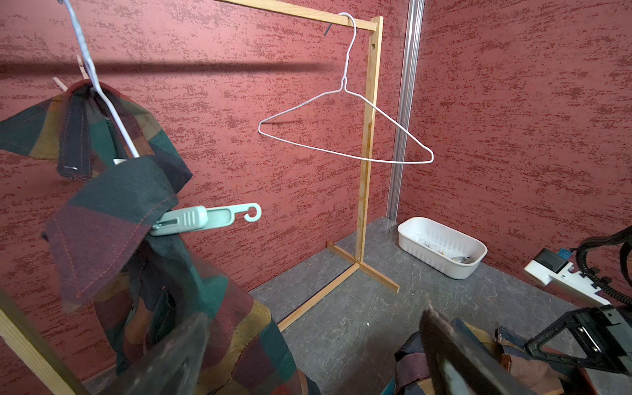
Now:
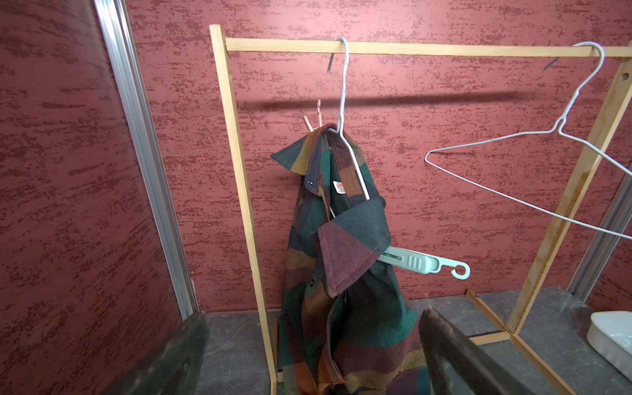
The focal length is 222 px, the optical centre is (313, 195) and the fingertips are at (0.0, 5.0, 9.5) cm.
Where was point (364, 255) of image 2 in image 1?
[126, 235]
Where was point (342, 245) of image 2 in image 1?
[89, 231]
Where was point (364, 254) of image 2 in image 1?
[126, 232]
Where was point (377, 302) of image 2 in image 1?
[180, 288]
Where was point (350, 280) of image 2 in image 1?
[107, 276]
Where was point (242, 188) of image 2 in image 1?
out of view
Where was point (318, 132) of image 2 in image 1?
[69, 93]
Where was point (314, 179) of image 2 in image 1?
[79, 162]
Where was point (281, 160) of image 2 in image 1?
[4, 143]
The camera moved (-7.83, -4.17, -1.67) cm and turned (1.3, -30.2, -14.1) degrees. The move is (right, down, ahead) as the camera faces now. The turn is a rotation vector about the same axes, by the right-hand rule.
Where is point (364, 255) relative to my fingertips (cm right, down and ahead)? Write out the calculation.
In image 1: (126, 235)
Lens distortion: small
Corrected for the turn = (126, 235) rotated by (-1.3, 30.2, 14.1) degrees = (270, 207)
Disparity in x = 270 − 364 = -94 px
Pixels from centre = 270 − 313 = -43 px
Depth = (focal length × move right − pixels from centre × move ahead) ÷ disparity = (222 × (-7.83) − (-43) × (-1.67)) ÷ (-94) = (-1738.26 − 71.81) ÷ (-94) = -1810.07 ÷ (-94) = 19.3 cm
Right of the camera ≈ 4.4 cm
Down from the camera ≈ 4.9 cm
From the fingertips = (right, down, depth) − fingertips = (4.4, 4.9, 19.3) − (0.0, 5.0, 9.5) = (4.4, -0.1, 9.8) cm
Between the fingers? no
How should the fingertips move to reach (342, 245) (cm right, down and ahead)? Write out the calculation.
In image 1: (89, 231)
Lens distortion: small
Corrected for the turn = (89, 231) rotated by (-1.3, 30.2, 14.1) degrees = (251, 197)
Disparity in x = 251 − 342 = -91 px
Pixels from centre = 251 − 313 = -62 px
Depth = (focal length × move right − pixels from centre × move ahead) ÷ disparity = (222 × (-7.83) − (-62) × (-1.67)) ÷ (-91) = (-1738.26 − 103.54) ÷ (-91) = -1841.8 ÷ (-91) = 20.2 cm
Right of the camera ≈ 2.6 cm
Down from the camera ≈ 4.2 cm
From the fingertips = (right, down, depth) − fingertips = (2.6, 4.2, 20.2) − (0.0, 5.0, 9.5) = (2.6, -0.8, 10.7) cm
Between the fingers? no
